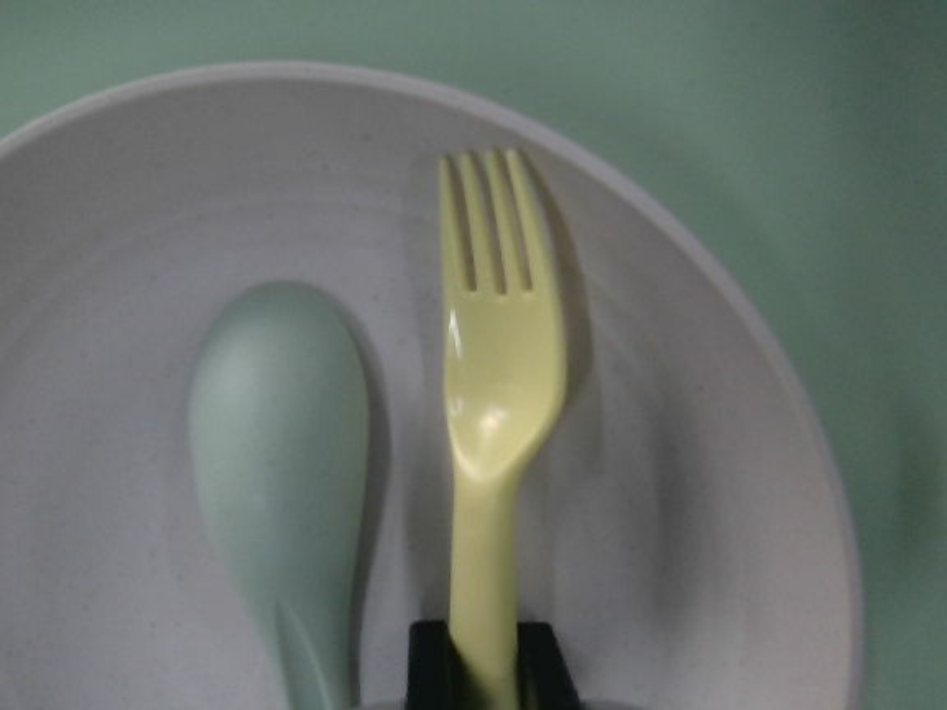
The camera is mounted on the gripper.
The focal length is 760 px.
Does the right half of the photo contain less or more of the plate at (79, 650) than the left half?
less
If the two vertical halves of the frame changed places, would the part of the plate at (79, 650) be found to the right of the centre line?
yes
